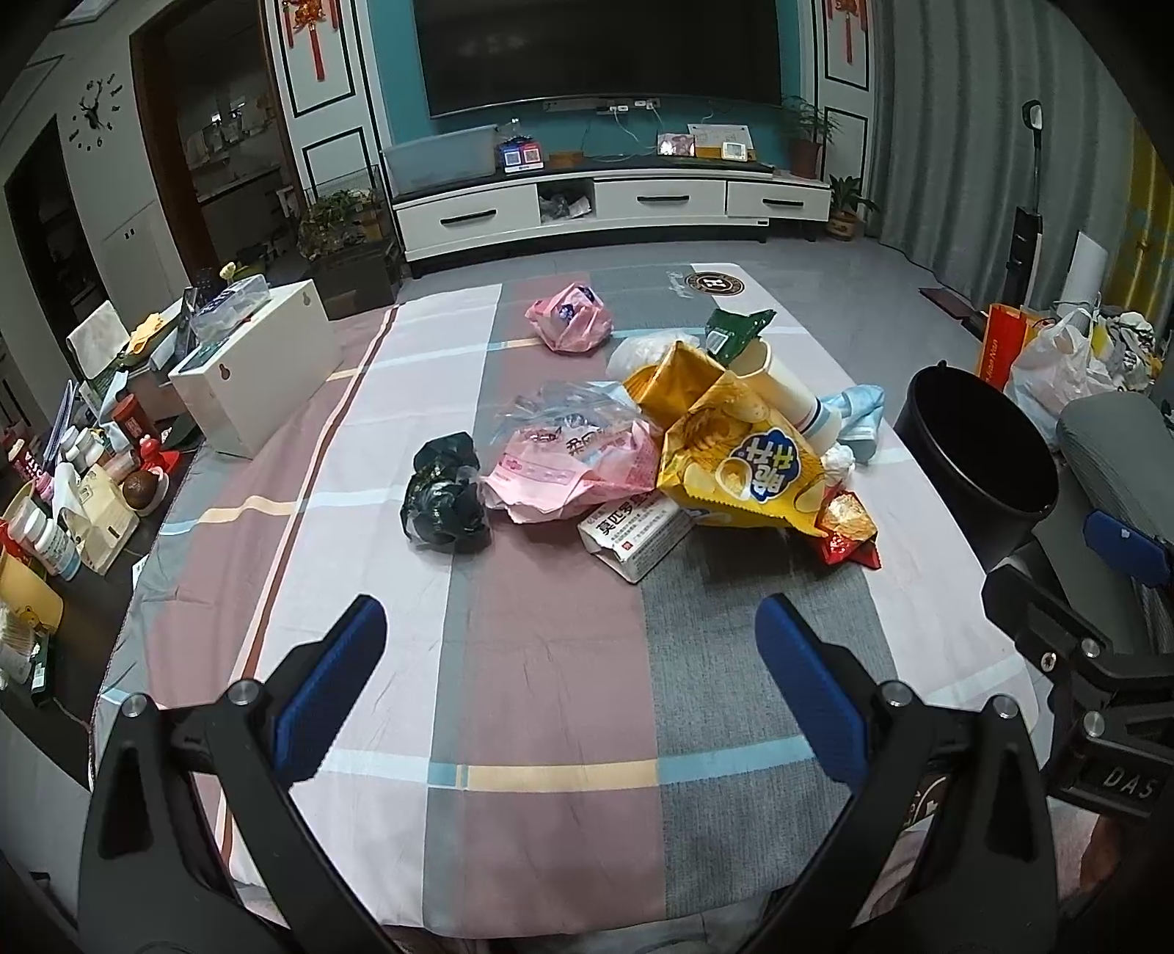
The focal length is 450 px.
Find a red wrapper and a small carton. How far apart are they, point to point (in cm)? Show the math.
Red wrapper: at (848, 529), depth ≈ 25.4 cm
Small carton: at (635, 540), depth ≈ 26.9 cm
Gap across the image ≈ 14.3 cm
Depth gap = 26.9 - 25.4 = 1.5 cm
Distance = sqrt(gap across the image^2 + depth gap^2) = sqrt(14.3^2 + 1.5^2) = 14.4 cm
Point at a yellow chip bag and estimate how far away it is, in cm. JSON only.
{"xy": [742, 463], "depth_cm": 21.9}
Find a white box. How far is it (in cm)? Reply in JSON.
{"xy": [257, 375], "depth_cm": 37.9}
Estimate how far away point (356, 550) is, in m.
0.31
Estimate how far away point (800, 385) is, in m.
0.26
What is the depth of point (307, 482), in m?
0.36
